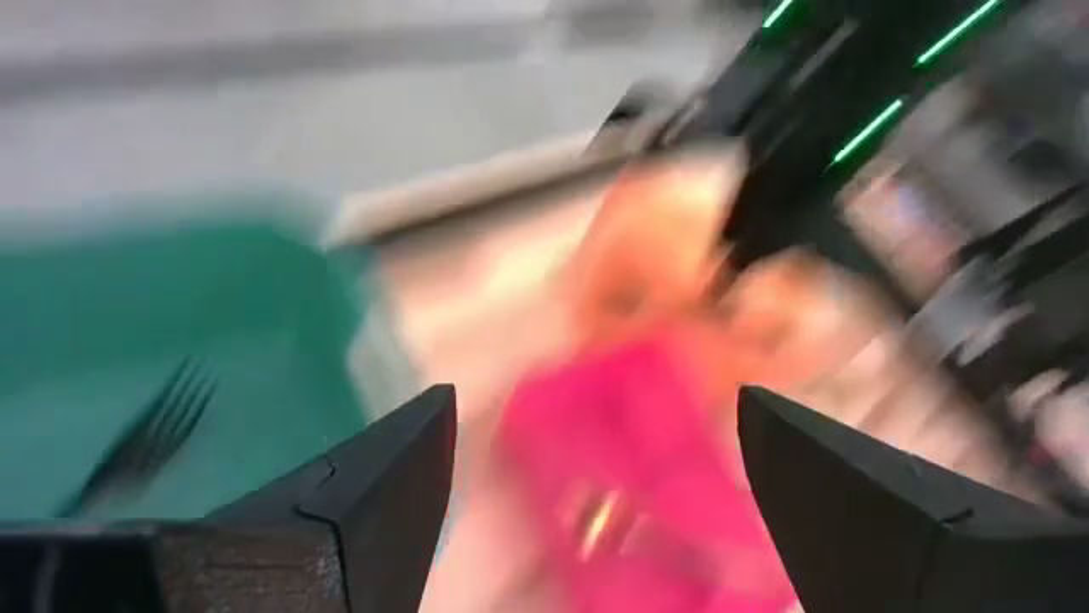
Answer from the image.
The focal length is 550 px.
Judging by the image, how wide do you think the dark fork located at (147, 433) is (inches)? Approx. 1.0 inches.
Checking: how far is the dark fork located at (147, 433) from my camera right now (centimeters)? Approx. 28.1 centimeters.
